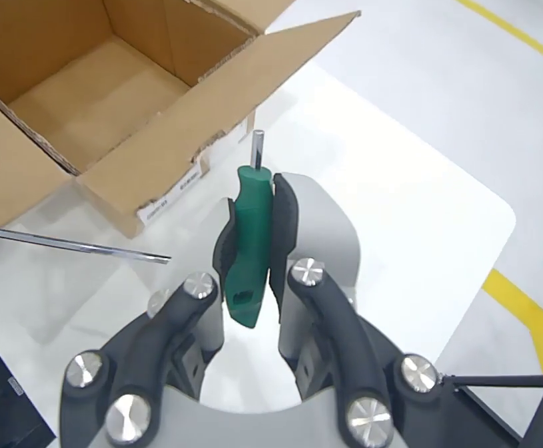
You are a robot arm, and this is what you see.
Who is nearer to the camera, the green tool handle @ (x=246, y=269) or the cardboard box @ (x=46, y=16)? Looks like the green tool handle.
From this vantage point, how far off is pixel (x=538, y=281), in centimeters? It's roughly 110.9 cm from the lens.
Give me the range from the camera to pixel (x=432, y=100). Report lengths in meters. It's roughly 1.415 m from the lens.
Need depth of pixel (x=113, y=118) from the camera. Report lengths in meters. Approximately 0.438 m.
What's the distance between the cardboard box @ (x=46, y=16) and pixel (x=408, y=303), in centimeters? They're about 61.6 cm apart.
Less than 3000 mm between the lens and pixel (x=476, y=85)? yes
